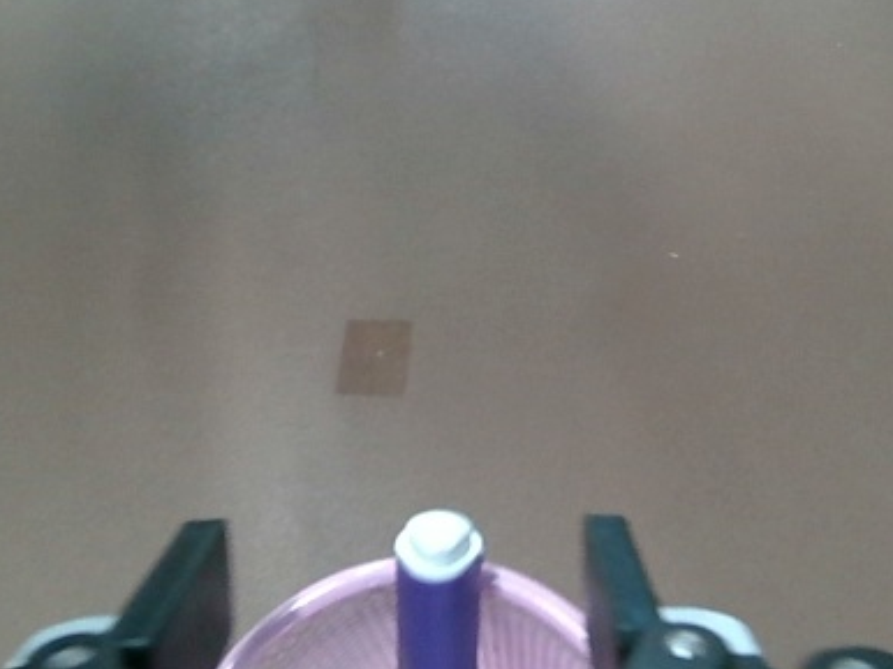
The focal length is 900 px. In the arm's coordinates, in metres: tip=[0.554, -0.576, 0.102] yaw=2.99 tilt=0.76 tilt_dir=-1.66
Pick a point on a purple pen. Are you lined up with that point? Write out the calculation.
Purple pen: pixel (438, 637)
Going straight down, the gripper lands at: (406, 557)
Error right in the picture ≈ 0.006 m
Error up in the picture ≈ -0.014 m
Picture right, in the arm's axes = (cos(yaw), sin(yaw)) = (cos(2.99), sin(2.99)) = (-0.989, 0.151)
Picture up, in the arm's axes = (-sin(yaw), cos(yaw)) = (-0.151, -0.989)
Move = error right · picture right + error up · picture up = 0.006 · (-0.989, 0.151) + (-0.014) · (-0.151, -0.989) = (-0.004, 0.015) m
Target = tip + move = (0.554, -0.576) + (-0.004, 0.015) = (0.550, -0.561) m
Length of the move = √((-0.004)² + 0.015²) = 0.016 m
Lined up (within 0.02 m)? 0.016 < 0.02, so yes
